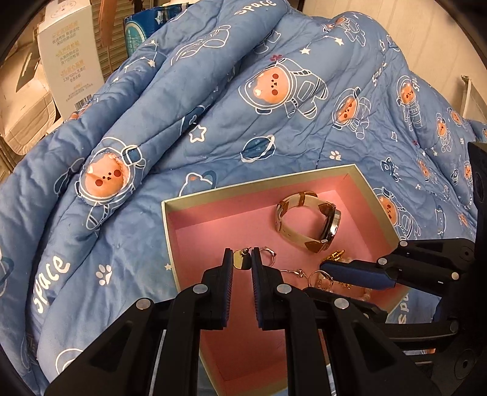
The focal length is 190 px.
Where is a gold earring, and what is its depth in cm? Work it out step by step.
Position in the image: (241, 260)
Endpoints: (242, 249), (242, 270)
Span in pixels = 270 - 249 = 21 px
True span ≈ 1.3 cm
Depth = focal length × true span / span in pixels = 190 × 1.3 / 21 = 11.8 cm
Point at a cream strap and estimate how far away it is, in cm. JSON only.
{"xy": [307, 222], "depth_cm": 18.6}
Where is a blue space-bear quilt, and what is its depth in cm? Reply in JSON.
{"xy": [212, 106], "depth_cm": 19.4}
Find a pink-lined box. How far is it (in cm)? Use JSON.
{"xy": [359, 180], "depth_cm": 17.6}
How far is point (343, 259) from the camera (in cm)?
16.9
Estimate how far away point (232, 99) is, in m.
0.185
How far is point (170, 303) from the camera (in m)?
0.072
